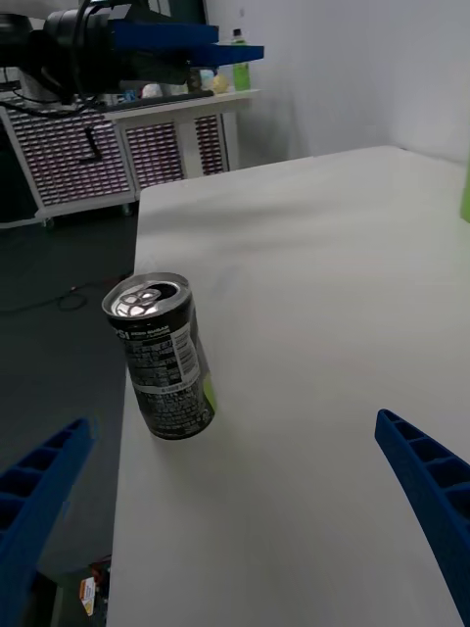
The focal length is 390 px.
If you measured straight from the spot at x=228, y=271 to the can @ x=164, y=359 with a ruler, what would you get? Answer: ~10.2 inches
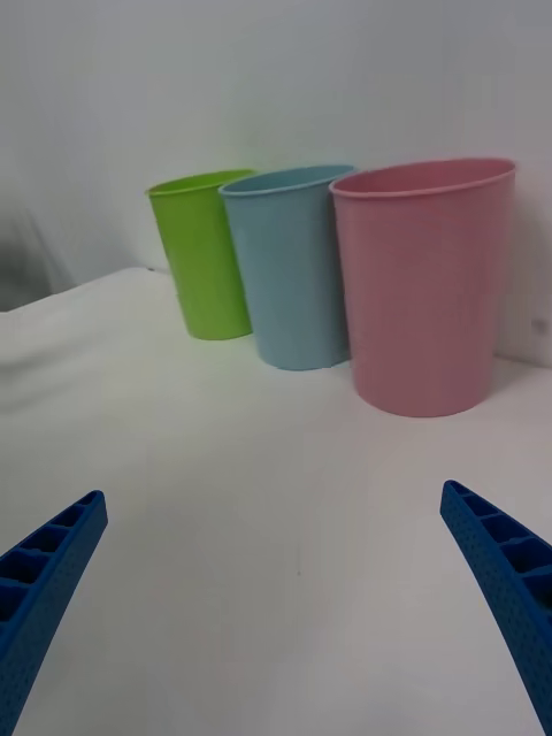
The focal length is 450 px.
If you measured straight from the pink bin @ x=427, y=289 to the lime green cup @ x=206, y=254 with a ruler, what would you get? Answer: ~13.1 inches
